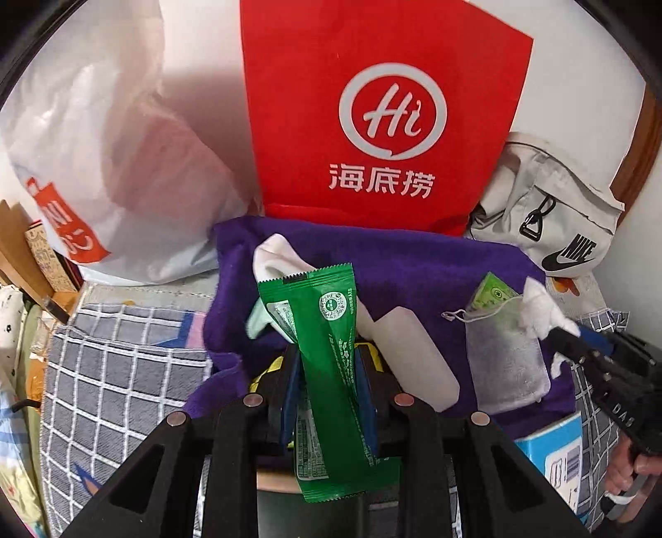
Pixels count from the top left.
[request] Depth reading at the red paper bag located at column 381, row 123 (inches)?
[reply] 6.4 inches.
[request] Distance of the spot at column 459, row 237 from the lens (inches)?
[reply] 10.0 inches.
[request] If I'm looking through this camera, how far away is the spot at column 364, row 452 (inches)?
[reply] 3.7 inches.
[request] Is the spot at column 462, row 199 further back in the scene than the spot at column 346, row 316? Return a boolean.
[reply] True
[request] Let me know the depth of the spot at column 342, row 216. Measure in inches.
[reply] 9.7 inches.
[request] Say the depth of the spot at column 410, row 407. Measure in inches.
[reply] 2.9 inches.
